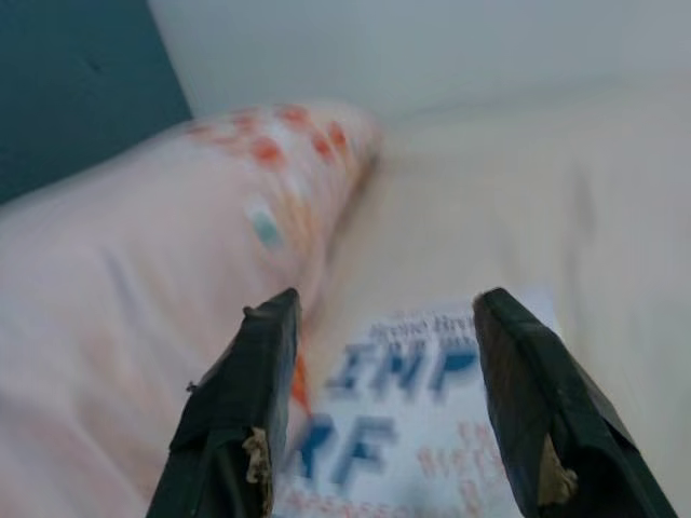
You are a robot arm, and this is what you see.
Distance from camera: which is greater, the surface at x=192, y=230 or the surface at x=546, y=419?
The surface at x=192, y=230 is further away.
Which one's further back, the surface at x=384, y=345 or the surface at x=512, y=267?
That's the surface at x=512, y=267.
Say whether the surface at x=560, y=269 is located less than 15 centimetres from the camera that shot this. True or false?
False.
